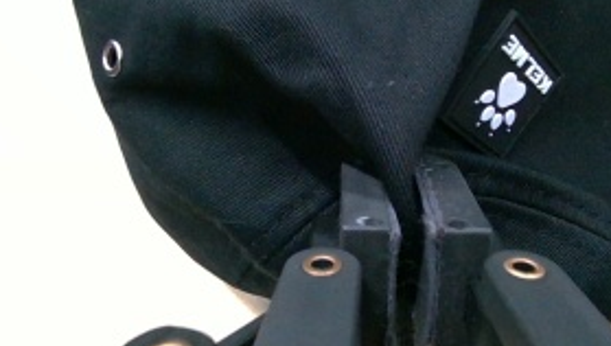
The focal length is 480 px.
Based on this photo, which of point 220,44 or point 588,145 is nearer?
point 220,44

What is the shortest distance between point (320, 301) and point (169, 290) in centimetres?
18.4

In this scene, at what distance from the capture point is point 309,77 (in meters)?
0.086

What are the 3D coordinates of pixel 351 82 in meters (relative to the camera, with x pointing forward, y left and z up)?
(0.085, -0.008, 0.016)

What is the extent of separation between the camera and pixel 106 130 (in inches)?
13.07

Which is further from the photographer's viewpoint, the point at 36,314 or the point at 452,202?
the point at 36,314

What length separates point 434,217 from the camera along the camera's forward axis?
0.077m

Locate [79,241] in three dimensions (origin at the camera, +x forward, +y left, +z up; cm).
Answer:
(25.5, 11.4, -3.5)

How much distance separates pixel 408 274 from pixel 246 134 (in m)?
0.042

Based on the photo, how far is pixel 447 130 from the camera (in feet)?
0.336

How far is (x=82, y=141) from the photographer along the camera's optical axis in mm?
324

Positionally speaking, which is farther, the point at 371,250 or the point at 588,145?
the point at 588,145

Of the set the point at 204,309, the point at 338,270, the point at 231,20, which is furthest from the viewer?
the point at 204,309

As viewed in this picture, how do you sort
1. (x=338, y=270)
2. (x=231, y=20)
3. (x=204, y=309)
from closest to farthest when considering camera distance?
(x=338, y=270), (x=231, y=20), (x=204, y=309)

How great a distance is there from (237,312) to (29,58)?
0.326 m

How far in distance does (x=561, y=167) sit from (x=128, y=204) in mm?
229

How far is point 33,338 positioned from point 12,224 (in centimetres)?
7.9

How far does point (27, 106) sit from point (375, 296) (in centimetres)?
35.8

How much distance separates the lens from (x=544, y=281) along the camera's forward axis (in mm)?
63

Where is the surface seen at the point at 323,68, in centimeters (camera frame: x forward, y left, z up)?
(8.6, -0.3, 1.9)

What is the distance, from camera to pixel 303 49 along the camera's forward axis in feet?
0.285

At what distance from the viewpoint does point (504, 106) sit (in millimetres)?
102

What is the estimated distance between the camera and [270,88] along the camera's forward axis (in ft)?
0.302
